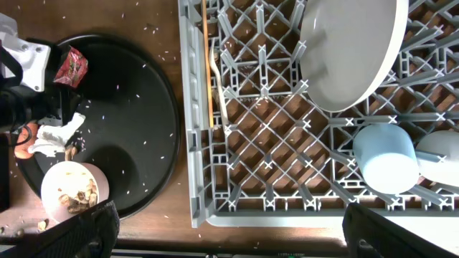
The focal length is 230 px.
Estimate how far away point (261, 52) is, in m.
0.329
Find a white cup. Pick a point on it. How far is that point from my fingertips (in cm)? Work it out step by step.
Where the fingertips would meet: at (226, 213), depth ≈ 9.5 cm
White cup: at (383, 147), depth ≈ 29.2 cm
Ahead = object depth - fingertip depth = 29.2 - 9.5 = 19.7 cm
Right of the fingertips ≈ 19.7 cm
Down from the fingertips ≈ -1.0 cm
Distance = √(ahead² + right² + down²) = √(19.7² + 19.7² + (-1.0)²) = 27.9 cm
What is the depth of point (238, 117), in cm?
41.2
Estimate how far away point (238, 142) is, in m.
0.414
